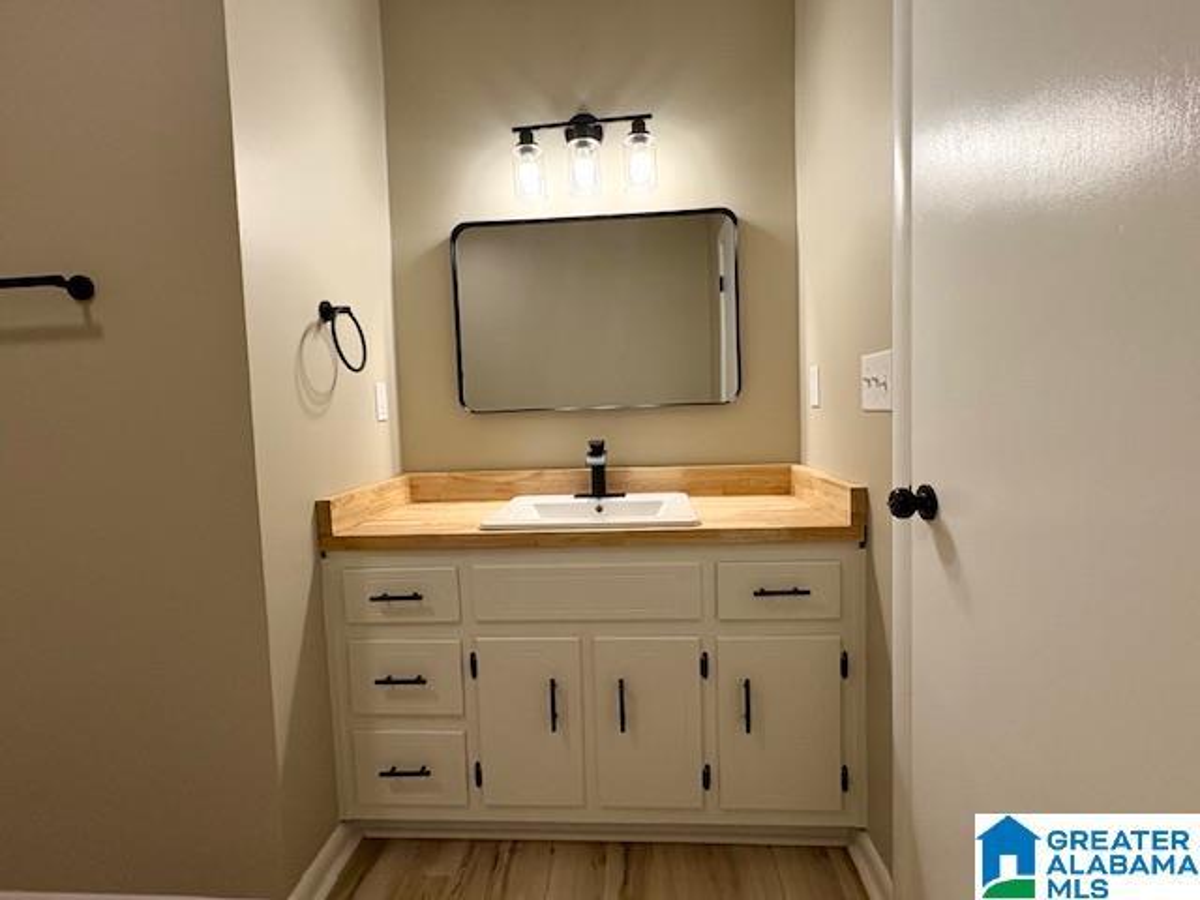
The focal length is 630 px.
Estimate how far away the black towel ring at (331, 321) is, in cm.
167.4
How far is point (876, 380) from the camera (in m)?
1.31
